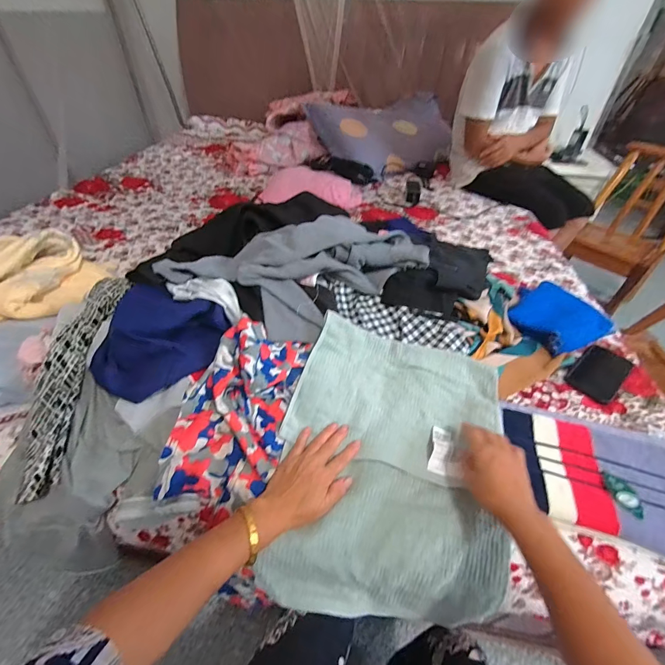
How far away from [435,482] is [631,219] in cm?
164.7

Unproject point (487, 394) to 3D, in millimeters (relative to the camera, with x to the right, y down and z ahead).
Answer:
(261, 104, 574)

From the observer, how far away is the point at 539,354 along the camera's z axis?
685 mm

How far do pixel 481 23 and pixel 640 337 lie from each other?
1473 mm

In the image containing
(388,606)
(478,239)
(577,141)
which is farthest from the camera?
(577,141)

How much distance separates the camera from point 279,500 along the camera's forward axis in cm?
42.7

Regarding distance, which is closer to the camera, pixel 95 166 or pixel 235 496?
pixel 235 496

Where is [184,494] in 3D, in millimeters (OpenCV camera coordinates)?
(-196, 215, 452)

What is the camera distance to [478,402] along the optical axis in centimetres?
55.4

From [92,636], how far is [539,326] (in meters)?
0.782

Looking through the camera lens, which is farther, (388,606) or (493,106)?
(493,106)

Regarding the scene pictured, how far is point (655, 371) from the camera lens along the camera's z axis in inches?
37.06

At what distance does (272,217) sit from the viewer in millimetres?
734

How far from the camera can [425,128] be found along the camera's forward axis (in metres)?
1.528

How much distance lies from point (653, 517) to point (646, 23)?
6.481 ft

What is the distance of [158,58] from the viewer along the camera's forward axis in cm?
164.8

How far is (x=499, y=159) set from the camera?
1.256 m

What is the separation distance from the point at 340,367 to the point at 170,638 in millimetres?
380

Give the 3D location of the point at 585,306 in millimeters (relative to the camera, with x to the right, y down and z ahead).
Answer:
(584, -60, 787)

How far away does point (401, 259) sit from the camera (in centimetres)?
70.2

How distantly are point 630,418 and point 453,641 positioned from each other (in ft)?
1.507

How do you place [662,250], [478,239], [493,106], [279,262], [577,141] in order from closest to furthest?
[279,262] < [478,239] < [493,106] < [662,250] < [577,141]

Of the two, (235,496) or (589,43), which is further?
(589,43)
